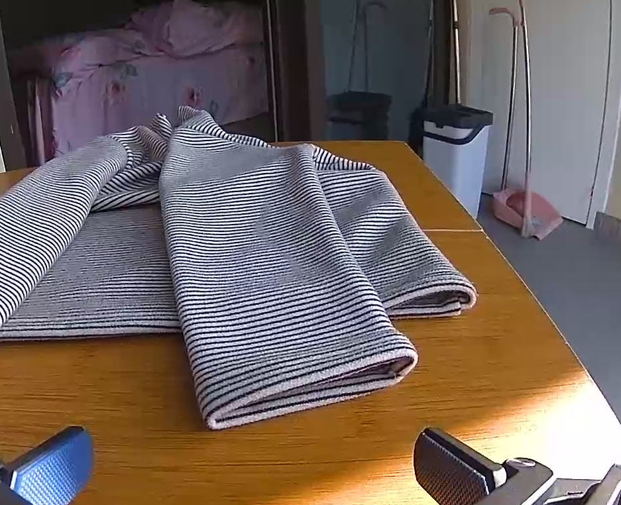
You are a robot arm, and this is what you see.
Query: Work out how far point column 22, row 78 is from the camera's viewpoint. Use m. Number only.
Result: 1.301
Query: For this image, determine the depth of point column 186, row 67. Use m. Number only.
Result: 1.575
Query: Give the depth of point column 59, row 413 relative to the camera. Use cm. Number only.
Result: 20.0
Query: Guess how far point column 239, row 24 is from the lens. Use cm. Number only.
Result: 165.0
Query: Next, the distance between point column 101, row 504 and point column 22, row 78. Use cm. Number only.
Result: 155.1
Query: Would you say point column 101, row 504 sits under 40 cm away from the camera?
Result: yes
